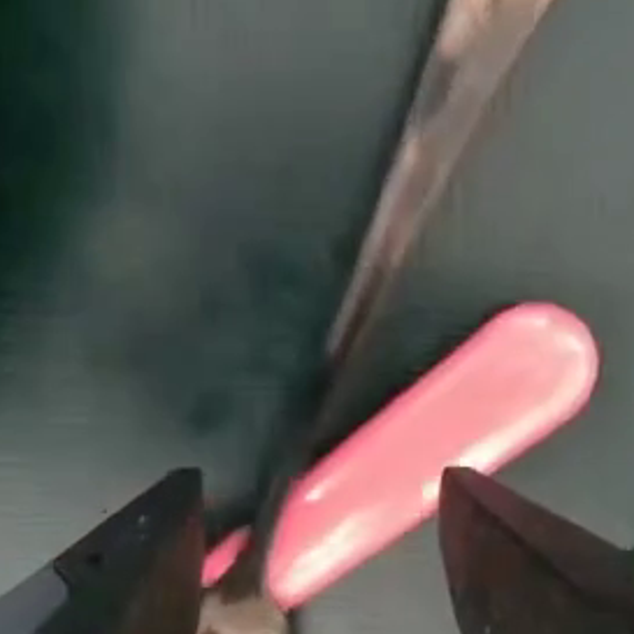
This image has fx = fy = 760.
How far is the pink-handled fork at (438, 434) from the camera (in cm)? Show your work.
Real size ≈ 6.4 cm
Edge pixels: (267, 557), (586, 329)
Size in pixels = √((586 - 267)² + (557 - 329)²) = 392 px
Distance from the camera = focal length · real size / size in pixels = 760 · 6.4 / 392 = 12.4 cm
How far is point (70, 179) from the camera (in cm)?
11.9
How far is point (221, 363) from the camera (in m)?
0.125
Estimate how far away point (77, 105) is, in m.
0.117
